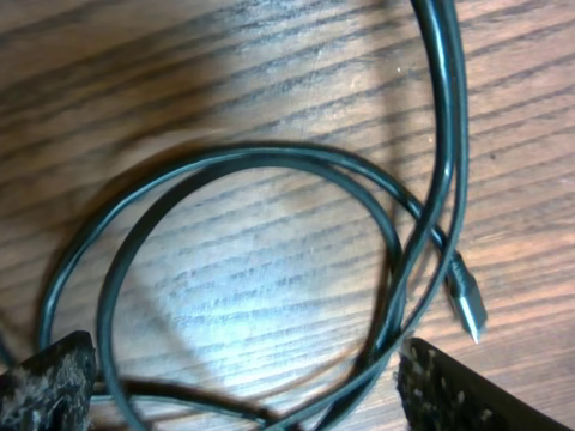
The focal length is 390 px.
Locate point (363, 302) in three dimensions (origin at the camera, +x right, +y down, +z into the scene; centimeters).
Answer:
(2.7, 3.2, 14.4)

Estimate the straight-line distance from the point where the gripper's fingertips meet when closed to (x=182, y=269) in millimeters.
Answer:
38

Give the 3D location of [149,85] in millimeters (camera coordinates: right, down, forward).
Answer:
(-35, -33, 96)

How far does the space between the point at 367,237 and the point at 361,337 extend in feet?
0.14

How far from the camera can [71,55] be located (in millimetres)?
89

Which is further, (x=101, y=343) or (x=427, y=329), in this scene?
(x=427, y=329)

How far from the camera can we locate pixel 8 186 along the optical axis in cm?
9.6

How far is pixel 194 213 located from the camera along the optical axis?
11.3 centimetres

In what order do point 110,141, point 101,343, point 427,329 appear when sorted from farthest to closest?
point 427,329, point 101,343, point 110,141

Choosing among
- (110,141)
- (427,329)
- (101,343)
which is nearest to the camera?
(110,141)

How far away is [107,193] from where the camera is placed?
0.10m

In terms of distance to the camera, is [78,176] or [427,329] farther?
[427,329]

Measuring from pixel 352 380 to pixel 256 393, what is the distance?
1.48 inches

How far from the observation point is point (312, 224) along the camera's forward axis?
12.5 cm

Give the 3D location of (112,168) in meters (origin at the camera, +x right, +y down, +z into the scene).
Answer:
(-0.048, -0.013, 0.102)

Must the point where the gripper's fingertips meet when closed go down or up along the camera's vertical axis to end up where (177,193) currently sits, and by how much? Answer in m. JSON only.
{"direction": "up", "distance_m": 0.040}

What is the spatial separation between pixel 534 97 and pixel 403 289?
7.3 centimetres

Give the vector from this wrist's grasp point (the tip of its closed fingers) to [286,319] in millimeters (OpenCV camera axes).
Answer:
(9, 3, 44)

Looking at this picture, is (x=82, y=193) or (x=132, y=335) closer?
(x=82, y=193)

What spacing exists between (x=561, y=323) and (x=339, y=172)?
0.13 metres

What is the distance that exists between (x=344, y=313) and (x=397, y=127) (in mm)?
68

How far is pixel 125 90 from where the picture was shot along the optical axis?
0.312 feet

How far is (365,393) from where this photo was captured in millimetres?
160

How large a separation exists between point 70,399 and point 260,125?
8.1 centimetres

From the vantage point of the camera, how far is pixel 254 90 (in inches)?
4.08

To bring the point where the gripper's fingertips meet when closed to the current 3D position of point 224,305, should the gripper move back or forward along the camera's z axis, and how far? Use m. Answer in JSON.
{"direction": "forward", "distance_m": 0.035}

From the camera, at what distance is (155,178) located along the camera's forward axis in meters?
0.10
